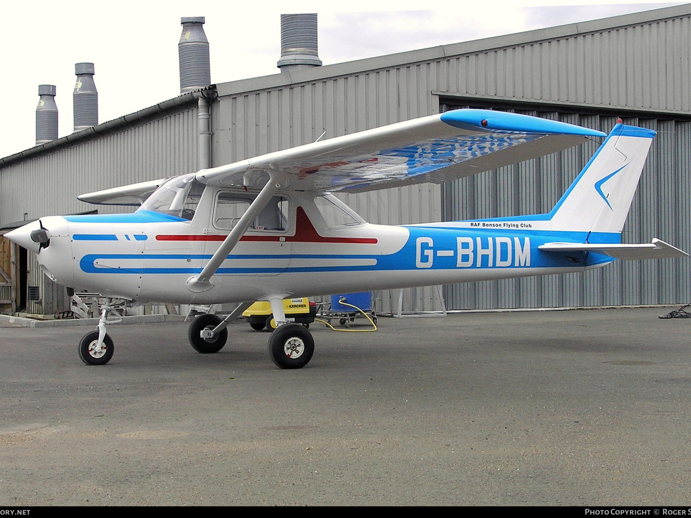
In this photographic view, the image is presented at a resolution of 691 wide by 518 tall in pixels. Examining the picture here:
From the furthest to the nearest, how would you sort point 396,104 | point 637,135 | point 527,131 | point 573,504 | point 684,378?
1. point 396,104
2. point 637,135
3. point 684,378
4. point 527,131
5. point 573,504

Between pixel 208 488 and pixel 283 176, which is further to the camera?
pixel 283 176

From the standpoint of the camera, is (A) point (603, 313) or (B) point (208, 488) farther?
(A) point (603, 313)

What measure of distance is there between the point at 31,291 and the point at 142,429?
15419 mm

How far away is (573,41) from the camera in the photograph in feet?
60.6

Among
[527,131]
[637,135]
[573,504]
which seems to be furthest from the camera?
[637,135]

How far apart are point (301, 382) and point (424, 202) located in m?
10.1

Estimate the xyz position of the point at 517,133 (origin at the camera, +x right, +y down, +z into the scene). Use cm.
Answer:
(147, -107, 621)

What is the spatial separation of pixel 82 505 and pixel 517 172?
16.2m

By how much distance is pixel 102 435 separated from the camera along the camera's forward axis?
4.97m

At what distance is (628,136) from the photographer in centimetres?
1090

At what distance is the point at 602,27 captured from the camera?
18.7 metres

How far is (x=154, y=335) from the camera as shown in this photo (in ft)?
39.4

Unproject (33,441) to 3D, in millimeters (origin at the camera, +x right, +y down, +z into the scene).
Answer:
(-2061, 1204, 4798)

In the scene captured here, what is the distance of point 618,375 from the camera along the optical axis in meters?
7.56

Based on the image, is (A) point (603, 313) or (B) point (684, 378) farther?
(A) point (603, 313)

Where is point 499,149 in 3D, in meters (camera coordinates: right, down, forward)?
(1.49, -1.06, 7.02)

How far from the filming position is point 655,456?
14.3 ft

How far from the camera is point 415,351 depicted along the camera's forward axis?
386 inches

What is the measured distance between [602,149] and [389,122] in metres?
6.53

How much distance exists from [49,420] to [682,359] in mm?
7095

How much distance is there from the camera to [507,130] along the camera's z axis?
588cm

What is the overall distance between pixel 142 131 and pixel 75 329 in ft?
20.9
